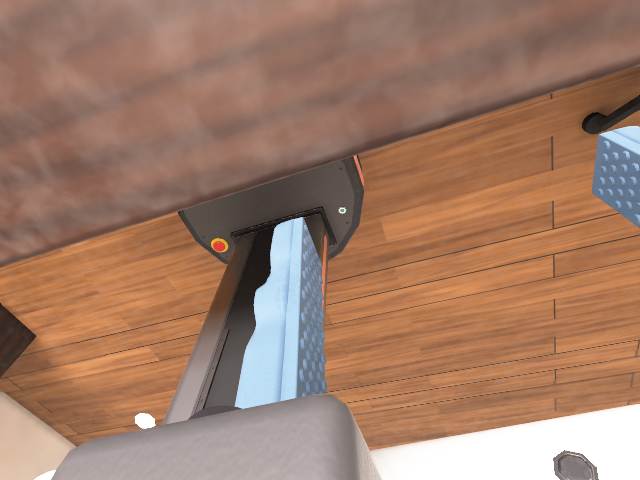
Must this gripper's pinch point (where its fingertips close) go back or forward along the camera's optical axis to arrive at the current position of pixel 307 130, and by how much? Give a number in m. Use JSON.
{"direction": "forward", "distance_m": 0.187}

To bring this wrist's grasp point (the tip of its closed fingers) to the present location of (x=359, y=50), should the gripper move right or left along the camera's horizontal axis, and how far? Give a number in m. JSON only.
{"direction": "right", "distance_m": 0.033}

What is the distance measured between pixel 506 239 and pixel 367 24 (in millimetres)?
1171

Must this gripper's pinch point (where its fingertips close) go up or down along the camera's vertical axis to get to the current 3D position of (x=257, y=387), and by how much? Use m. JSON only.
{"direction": "down", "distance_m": 0.030}

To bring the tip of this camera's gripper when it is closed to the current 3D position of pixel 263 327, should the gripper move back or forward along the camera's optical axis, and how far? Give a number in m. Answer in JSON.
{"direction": "back", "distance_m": 0.045}

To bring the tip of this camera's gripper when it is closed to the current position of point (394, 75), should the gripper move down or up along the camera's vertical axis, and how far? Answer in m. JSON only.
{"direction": "up", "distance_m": 0.131}

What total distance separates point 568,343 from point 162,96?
177.4cm

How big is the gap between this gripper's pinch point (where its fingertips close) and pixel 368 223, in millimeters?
1137

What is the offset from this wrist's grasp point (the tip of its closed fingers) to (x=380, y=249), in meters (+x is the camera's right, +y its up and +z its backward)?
(0.217, -0.034, -1.181)

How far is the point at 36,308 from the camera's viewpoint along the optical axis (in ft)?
5.171

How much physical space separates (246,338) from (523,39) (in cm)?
57.7

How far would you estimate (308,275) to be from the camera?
111mm

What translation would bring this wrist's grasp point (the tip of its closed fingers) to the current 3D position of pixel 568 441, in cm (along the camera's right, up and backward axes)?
(3.2, -2.4, 9.2)

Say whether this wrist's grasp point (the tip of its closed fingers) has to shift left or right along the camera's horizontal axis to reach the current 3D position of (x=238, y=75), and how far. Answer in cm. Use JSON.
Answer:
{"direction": "left", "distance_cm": 6.4}

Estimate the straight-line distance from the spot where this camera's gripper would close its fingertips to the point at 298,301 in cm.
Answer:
4.5

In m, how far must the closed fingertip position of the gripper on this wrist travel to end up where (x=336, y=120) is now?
0.209

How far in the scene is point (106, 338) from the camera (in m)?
1.664

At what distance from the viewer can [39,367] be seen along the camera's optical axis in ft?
5.940

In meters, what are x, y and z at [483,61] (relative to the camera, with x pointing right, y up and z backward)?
(0.126, 0.138, -0.287)

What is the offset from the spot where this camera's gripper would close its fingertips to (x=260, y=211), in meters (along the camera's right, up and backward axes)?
(-0.154, 0.075, -0.837)
